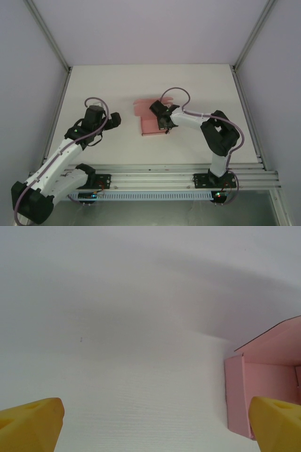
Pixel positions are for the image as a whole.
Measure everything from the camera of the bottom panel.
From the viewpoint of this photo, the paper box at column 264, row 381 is 29.6 cm away.
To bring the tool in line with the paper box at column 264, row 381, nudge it right.
